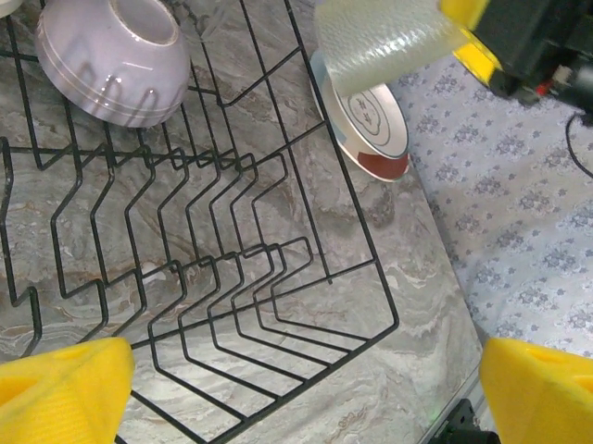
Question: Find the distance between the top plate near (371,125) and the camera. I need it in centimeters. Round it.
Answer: around 61 cm

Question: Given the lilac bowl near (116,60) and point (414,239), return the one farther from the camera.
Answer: point (414,239)

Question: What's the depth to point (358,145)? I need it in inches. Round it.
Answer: around 22 in

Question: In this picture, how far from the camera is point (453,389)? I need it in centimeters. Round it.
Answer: around 57 cm

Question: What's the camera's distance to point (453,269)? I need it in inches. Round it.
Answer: around 28 in

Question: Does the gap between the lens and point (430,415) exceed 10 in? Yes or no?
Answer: yes

